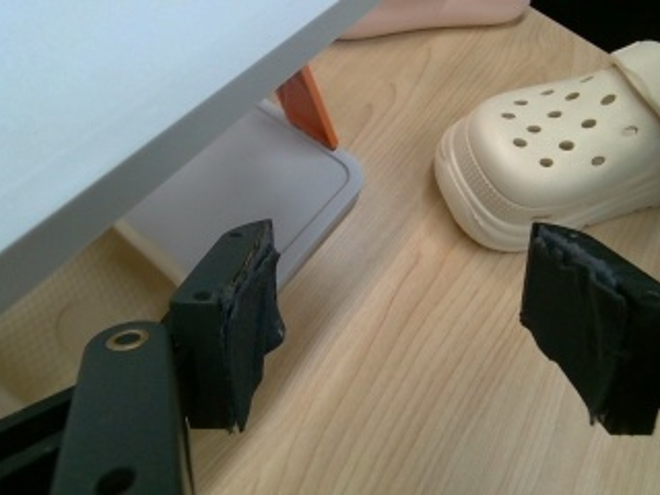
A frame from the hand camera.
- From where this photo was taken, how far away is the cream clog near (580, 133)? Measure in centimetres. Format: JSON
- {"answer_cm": 26.1}
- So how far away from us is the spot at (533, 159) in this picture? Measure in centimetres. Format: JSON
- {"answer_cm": 25.0}
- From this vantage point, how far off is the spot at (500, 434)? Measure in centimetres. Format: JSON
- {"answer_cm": 23.8}
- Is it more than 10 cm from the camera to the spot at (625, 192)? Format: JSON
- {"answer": true}
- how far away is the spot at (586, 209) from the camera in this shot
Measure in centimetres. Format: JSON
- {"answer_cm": 28.7}
